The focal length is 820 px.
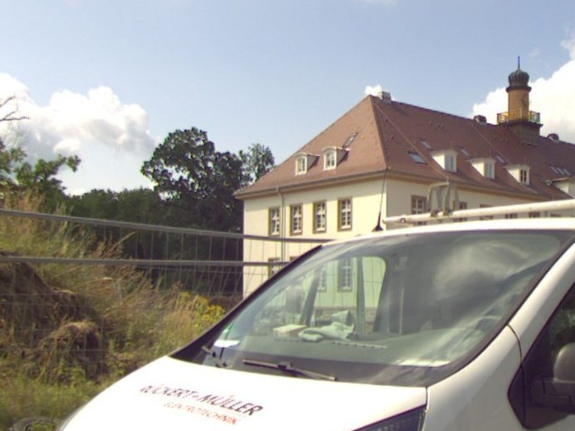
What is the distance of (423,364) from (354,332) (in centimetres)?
62

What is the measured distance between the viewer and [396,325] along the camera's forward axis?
4.63 meters

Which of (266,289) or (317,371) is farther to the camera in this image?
(266,289)

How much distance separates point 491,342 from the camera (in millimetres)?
2641

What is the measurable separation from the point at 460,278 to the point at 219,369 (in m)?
2.22

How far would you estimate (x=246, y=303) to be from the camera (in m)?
4.03

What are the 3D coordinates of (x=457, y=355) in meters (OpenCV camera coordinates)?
(0.57, 0.45, 2.64)

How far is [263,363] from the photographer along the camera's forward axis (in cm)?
330

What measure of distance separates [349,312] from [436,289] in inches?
48.3

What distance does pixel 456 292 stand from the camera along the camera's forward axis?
173 inches

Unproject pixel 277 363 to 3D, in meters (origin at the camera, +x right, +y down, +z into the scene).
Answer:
(-0.03, 0.56, 3.13)

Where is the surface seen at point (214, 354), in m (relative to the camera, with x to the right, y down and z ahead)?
(-0.32, 0.60, 3.61)

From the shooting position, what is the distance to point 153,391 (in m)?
3.10

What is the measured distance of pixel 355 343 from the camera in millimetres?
3183

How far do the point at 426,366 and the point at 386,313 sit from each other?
1.87 m

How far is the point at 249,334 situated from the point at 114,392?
2.51 feet

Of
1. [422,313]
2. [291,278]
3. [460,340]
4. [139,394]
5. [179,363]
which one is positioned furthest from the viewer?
[422,313]

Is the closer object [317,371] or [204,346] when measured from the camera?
[317,371]

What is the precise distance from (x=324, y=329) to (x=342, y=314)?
0.32 ft

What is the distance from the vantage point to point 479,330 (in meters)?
2.86

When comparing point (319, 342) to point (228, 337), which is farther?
point (228, 337)

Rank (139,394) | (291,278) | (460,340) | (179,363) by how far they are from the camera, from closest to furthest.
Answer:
1. (460,340)
2. (139,394)
3. (179,363)
4. (291,278)

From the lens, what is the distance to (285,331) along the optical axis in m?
3.55
